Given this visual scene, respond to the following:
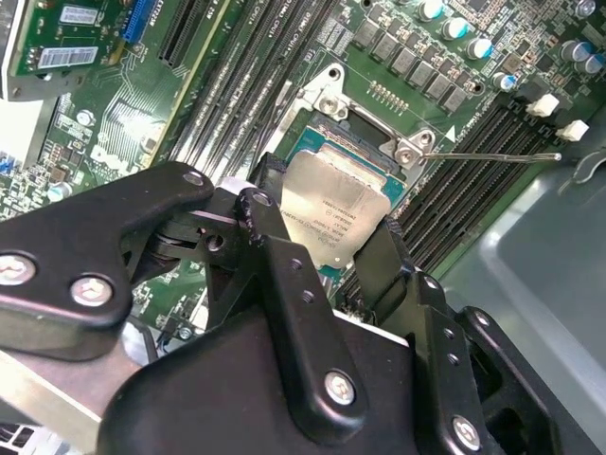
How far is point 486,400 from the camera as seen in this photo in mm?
99

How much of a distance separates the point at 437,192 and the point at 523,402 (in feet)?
0.416

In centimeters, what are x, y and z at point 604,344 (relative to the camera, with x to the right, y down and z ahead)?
(11.0, 4.3, 13.5)

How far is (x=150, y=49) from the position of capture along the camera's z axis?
0.571 feet

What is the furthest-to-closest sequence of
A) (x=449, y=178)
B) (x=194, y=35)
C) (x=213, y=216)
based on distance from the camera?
(x=449, y=178), (x=194, y=35), (x=213, y=216)

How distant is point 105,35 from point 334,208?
0.114 m

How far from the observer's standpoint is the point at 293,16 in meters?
0.166

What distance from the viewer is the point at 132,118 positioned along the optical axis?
0.616 ft

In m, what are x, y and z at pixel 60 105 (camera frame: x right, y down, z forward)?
(-0.121, -0.059, 0.185)

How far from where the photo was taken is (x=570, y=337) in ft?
0.478

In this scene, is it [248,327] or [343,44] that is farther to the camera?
[343,44]

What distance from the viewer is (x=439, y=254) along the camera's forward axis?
0.219m

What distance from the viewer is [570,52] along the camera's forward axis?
0.168m

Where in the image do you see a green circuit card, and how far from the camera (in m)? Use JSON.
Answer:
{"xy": [111, 49], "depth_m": 0.159}

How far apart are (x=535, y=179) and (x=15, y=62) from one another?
232mm

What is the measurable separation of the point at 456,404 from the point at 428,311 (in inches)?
1.24

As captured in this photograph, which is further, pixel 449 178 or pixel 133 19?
pixel 449 178

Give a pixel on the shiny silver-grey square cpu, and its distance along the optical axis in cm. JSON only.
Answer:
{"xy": [336, 213], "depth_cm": 14.6}

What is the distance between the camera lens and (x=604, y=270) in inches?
5.85
